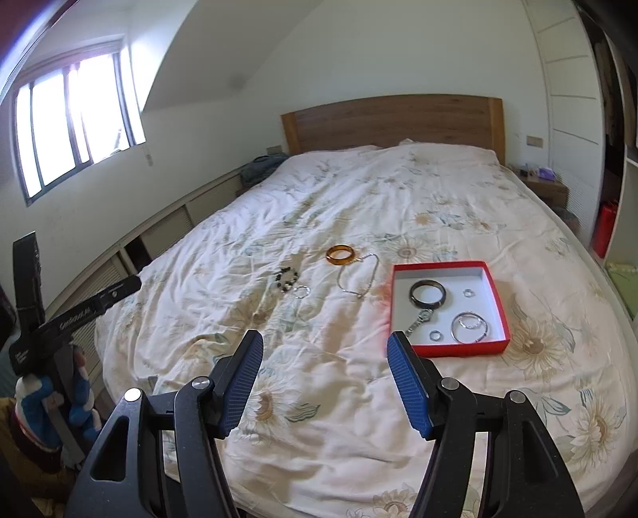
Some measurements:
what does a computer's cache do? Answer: it keeps recently or often used data close at hand so it can be fetched faster.
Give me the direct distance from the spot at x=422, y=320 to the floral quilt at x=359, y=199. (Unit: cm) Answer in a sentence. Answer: It comes to 63.3 cm.
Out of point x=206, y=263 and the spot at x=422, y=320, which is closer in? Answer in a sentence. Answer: The spot at x=422, y=320 is the nearer one.
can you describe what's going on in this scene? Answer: a robot gripper with blue pads is reaching over a bed covered in cream floral bedding. some jewelry is laid out on the bed, with more of it inside a shallow red and white tray. there's a bright window on the left and a second gripper held by a gloved hand.
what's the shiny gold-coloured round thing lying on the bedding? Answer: a gold bangle or bracelet
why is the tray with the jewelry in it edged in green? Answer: it isn't green, the tray has a red edge with a white inside.
